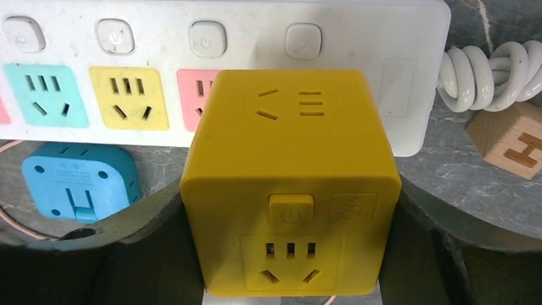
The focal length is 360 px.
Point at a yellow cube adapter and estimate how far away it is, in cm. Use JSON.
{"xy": [289, 185], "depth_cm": 9.5}
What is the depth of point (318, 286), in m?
0.118
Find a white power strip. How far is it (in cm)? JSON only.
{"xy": [181, 30], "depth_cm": 15.7}
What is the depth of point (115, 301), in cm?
6.2
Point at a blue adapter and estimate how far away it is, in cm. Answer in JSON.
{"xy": [79, 175], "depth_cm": 22.1}
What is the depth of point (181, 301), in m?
0.097
